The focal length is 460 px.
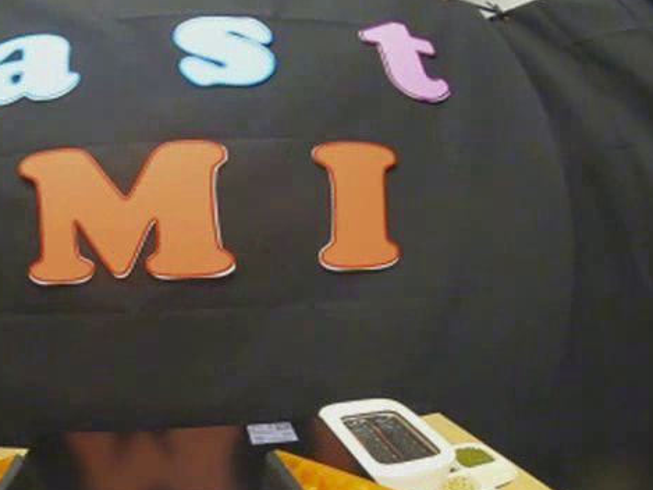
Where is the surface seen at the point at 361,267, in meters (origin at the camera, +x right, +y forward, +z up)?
(0.069, 0.883, -0.048)

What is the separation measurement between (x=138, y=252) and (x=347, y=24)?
27.34 inches

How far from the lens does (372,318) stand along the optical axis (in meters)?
0.900

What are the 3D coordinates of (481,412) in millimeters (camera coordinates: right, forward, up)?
(407, 986, -420)

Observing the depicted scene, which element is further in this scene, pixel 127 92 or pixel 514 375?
pixel 514 375

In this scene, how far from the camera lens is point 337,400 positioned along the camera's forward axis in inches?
34.76

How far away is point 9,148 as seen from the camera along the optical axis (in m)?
0.672

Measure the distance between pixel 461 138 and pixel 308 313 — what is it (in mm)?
544

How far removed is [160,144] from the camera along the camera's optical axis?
75.6 centimetres

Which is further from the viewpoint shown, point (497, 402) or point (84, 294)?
point (497, 402)

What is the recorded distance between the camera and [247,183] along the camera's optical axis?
807 mm

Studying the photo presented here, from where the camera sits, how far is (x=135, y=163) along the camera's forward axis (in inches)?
29.23

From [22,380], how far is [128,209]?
1.465 ft

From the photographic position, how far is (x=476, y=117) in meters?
0.956

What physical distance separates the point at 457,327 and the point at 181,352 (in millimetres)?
588

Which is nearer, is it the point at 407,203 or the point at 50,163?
the point at 50,163

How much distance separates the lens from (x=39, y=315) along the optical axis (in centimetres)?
70.8
